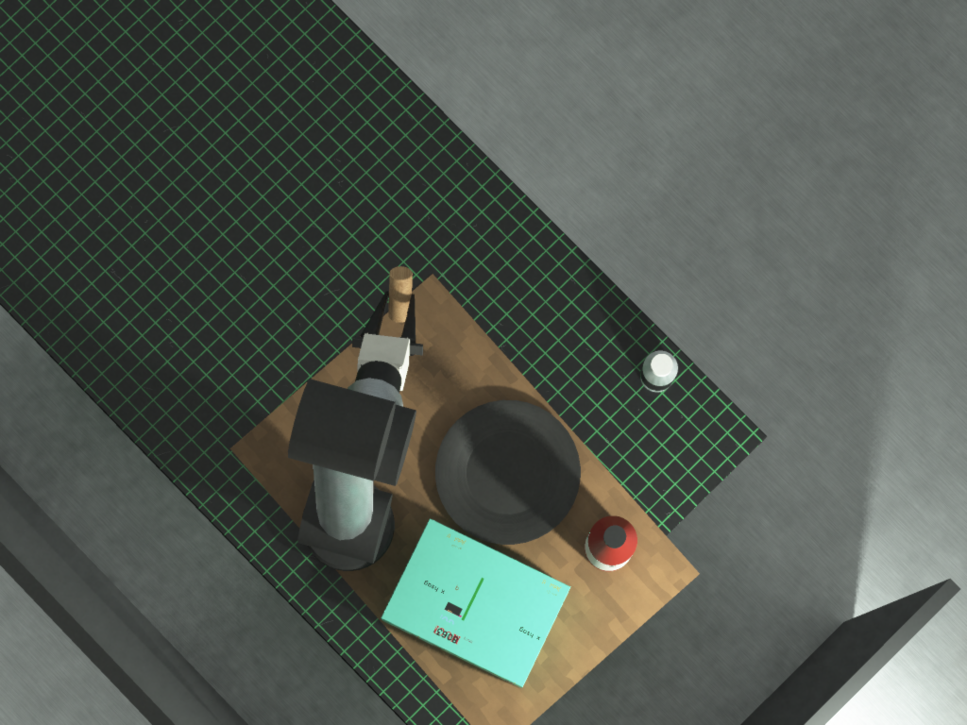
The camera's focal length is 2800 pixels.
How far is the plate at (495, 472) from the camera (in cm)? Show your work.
Physical size ≈ 20.3 cm
Opposite edges: (435, 472), (580, 472)
Size in pixels = 580 - 435 = 145 px
Distance = focal length * physical size / size in pixels = 2800 * 20.3 / 145 = 392.0 cm
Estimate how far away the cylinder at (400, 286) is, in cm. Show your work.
Physical size ≈ 7.8 cm
Opposite edges: (399, 322), (401, 266)
Size in pixels = sqrt((401 - 399)^2 + (322 - 266)^2) = 56 px
Distance = focal length * physical size / size in pixels = 2800 * 7.8 / 56 = 390.0 cm
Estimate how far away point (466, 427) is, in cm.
394.6
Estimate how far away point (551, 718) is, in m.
4.802
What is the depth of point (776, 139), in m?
4.952
